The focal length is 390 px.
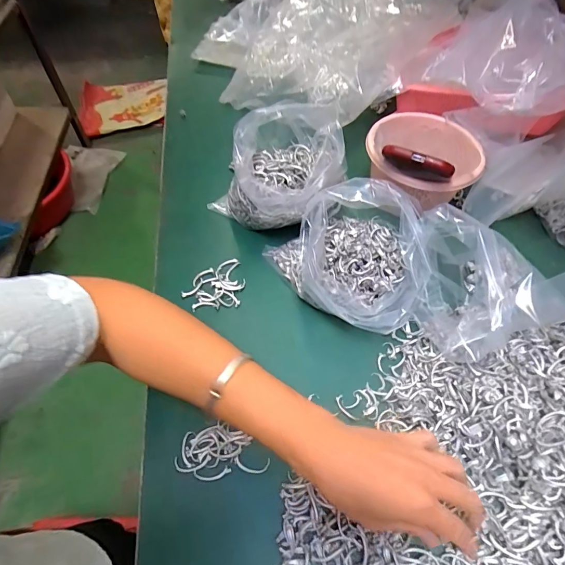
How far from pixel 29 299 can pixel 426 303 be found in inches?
15.05

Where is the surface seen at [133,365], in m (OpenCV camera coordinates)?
(-0.117, 0.065, 0.305)

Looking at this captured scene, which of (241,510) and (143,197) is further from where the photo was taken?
(143,197)

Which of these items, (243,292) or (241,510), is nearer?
(241,510)

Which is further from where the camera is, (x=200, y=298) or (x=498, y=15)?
(x=498, y=15)

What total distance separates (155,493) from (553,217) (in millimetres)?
582

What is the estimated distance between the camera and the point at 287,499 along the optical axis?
341 millimetres

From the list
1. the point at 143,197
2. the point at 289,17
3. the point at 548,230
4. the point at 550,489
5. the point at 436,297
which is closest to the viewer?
the point at 550,489

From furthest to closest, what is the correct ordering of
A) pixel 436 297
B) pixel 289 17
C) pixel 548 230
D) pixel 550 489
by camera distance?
pixel 289 17 > pixel 548 230 > pixel 436 297 > pixel 550 489

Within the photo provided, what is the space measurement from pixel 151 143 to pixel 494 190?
142.7 centimetres

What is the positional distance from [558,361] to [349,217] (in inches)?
10.21

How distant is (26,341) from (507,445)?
0.390 meters

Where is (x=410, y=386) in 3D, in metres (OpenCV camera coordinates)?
(0.129, 0.105, 0.392)

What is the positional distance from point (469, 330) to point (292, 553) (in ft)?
0.799

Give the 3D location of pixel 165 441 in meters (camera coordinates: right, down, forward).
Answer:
(-0.107, 0.145, 0.359)

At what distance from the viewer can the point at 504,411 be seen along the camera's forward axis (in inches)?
13.97

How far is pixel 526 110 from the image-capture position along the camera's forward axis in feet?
1.688

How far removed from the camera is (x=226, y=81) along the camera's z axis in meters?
0.678

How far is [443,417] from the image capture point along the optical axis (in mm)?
365

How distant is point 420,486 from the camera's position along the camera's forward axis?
27.4cm

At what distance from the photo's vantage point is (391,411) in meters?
0.386

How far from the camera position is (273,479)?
351mm

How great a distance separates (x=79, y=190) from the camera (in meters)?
1.463
